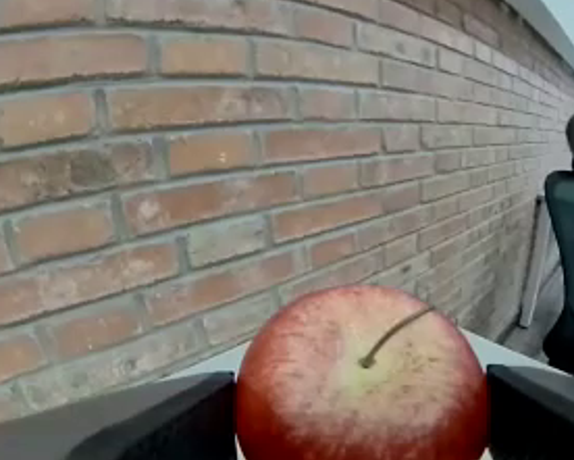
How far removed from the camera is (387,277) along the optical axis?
0.608 meters

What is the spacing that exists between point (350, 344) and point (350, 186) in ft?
1.505

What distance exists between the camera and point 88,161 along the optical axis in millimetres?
312

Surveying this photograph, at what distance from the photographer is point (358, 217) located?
1.743 ft

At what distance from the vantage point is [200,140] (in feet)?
1.213

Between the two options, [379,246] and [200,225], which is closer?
[200,225]

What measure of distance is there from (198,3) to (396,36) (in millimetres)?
348

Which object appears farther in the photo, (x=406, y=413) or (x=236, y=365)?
(x=236, y=365)

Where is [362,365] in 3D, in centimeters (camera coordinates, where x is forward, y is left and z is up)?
(6.4, -1.6, -3.0)

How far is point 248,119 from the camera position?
393 mm

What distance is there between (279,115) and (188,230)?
188 millimetres

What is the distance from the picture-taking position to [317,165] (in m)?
0.464

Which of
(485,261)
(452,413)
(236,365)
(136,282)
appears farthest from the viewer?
(485,261)

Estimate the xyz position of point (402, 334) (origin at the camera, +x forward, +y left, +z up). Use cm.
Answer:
(6.8, -2.6, -2.5)

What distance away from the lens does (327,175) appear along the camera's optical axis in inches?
18.79

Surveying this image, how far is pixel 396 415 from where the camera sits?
56 mm

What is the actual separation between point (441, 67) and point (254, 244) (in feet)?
1.762

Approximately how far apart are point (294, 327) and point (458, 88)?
75.7 cm

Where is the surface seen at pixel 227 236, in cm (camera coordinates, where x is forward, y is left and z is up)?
(41.4, 7.7, -0.8)

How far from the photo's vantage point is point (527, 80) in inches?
33.38

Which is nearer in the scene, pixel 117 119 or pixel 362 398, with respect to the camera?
pixel 362 398

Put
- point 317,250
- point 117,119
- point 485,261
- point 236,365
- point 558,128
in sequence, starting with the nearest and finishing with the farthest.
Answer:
point 117,119, point 236,365, point 317,250, point 485,261, point 558,128

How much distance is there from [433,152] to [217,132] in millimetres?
463
